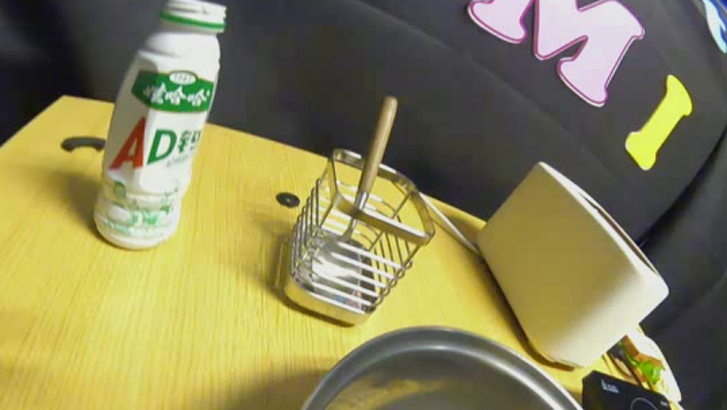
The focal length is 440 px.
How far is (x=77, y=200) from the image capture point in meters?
0.276

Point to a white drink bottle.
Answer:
(158, 129)

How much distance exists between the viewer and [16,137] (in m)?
0.316

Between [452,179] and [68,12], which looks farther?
[452,179]

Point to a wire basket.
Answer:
[356, 237]

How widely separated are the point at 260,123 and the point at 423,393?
1.623ft

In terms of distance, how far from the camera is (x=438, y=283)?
44.5 cm

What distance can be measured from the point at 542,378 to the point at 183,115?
0.287m

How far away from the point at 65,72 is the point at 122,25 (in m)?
0.103

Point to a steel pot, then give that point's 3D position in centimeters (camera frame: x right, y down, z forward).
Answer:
[430, 384], at (4.7, 11.9, 24.4)

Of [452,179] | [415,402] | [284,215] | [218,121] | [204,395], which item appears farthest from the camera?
[452,179]

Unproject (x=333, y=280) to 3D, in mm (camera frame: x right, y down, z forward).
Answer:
(-20, 58, 290)

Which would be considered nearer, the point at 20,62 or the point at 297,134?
the point at 20,62

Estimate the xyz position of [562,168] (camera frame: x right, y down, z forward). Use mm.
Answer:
(417, -113, 834)

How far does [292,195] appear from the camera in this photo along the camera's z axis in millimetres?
448

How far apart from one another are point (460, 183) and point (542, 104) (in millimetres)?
243

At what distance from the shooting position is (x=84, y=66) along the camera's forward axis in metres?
0.459

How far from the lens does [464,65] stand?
659 millimetres

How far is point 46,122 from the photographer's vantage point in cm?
36.5

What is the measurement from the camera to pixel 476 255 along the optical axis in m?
0.573
